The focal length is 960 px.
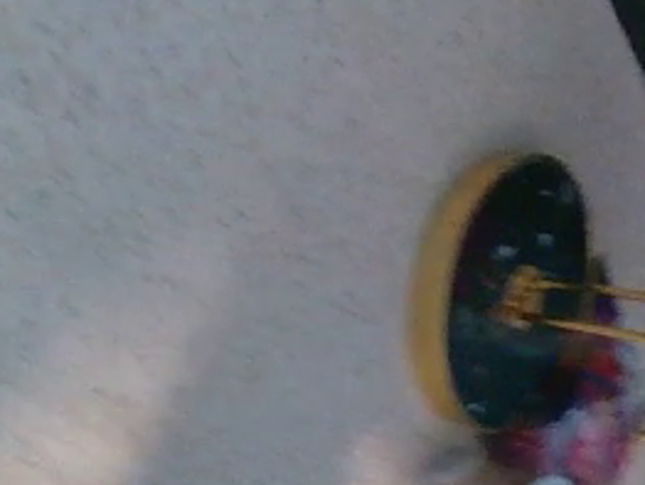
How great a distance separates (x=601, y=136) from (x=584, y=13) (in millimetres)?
79

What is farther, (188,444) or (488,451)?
(488,451)

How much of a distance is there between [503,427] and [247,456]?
18.3 cm

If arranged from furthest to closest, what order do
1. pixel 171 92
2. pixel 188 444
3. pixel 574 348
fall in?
1. pixel 574 348
2. pixel 188 444
3. pixel 171 92

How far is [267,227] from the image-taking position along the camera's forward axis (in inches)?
16.30

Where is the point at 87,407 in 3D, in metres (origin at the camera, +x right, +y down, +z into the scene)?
(-0.089, 0.063, 0.355)

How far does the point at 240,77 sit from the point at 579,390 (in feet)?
0.992

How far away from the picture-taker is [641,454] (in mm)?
743

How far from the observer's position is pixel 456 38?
1.624ft

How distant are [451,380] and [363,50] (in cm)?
17.3

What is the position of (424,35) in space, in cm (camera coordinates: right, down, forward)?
(4.8, -9.7, 47.5)

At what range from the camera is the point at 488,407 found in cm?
52.9

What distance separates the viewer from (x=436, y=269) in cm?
48.6

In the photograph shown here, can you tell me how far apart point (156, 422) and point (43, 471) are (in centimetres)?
5.4

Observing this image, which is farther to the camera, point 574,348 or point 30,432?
point 574,348

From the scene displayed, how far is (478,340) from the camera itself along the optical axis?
512 mm

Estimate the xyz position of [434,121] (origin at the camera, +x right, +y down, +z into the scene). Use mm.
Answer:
(55, -58, 490)

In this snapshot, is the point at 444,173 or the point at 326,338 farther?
the point at 444,173

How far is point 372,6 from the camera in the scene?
0.445 metres

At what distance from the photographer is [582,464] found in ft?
1.930

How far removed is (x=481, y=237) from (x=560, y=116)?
4.68 inches

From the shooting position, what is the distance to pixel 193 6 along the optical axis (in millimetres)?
371

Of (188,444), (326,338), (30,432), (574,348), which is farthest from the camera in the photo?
(574,348)
